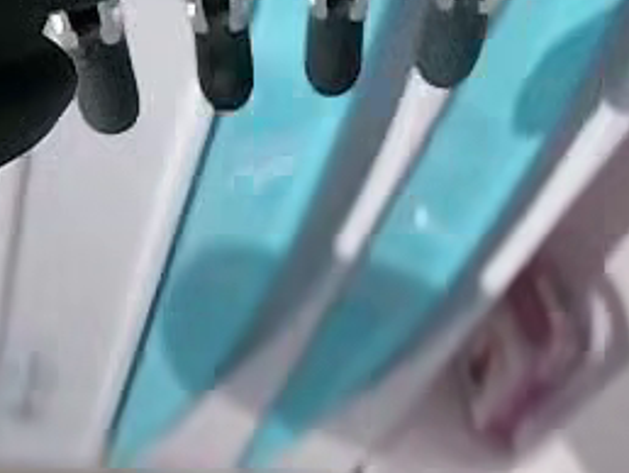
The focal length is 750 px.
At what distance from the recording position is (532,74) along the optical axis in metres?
0.25

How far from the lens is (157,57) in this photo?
0.26 meters

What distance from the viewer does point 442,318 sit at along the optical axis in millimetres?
342

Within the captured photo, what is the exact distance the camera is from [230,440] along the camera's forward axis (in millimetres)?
426

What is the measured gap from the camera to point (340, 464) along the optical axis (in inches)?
17.41

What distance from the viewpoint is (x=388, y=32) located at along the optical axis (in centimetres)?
24.3

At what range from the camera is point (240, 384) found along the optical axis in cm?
38.8
